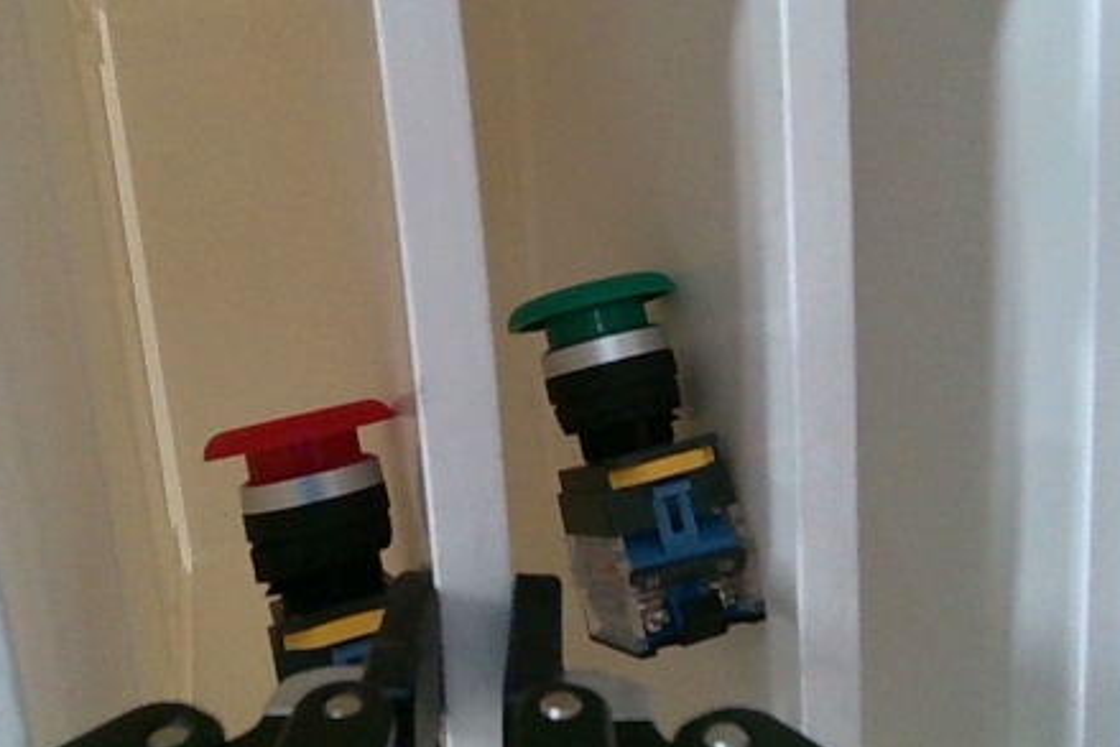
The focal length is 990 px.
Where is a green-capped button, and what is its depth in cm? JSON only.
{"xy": [608, 307], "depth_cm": 21.6}
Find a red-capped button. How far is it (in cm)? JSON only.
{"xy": [312, 442], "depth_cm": 19.8}
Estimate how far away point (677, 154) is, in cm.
20.6
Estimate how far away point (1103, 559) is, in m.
0.20
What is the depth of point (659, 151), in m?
0.21
